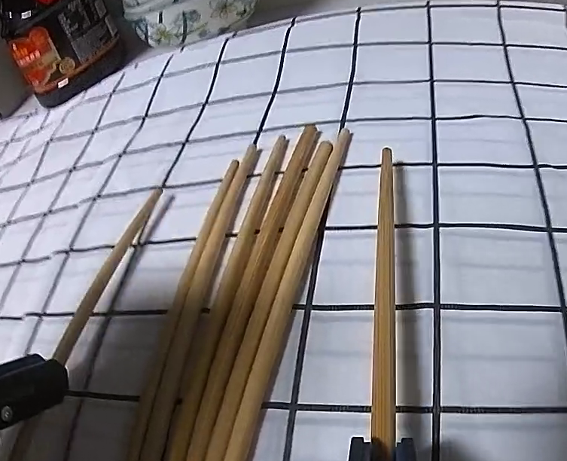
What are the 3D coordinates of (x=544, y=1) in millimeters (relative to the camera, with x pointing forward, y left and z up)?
(271, -172, 181)

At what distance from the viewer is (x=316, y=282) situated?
178 millimetres

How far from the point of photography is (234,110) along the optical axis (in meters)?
0.287

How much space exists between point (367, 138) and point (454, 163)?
0.048 metres

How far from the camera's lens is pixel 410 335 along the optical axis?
0.152 meters

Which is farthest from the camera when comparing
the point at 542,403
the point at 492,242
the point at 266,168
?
the point at 266,168

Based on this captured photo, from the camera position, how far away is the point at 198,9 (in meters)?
0.328

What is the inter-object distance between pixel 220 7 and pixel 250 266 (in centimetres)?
24.5

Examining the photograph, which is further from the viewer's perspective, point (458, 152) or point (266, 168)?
point (266, 168)

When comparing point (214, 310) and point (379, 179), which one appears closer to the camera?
point (214, 310)

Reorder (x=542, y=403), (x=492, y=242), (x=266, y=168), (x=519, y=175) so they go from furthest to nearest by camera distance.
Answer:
(x=266, y=168) → (x=519, y=175) → (x=492, y=242) → (x=542, y=403)

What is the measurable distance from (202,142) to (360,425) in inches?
7.59

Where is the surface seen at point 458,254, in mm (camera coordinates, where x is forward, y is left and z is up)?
(170, -67, -8)

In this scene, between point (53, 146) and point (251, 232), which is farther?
point (53, 146)

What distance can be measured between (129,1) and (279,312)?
301mm

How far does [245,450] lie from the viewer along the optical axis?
0.137 m

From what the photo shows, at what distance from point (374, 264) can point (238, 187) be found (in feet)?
0.280

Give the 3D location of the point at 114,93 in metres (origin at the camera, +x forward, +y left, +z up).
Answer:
(0.348, 0.139, 0.116)

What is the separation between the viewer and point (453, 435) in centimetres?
12.5

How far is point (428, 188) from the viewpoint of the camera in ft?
0.648

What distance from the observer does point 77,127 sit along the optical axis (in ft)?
1.120

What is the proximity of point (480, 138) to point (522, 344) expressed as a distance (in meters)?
0.115

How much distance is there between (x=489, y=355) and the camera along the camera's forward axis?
0.139 meters
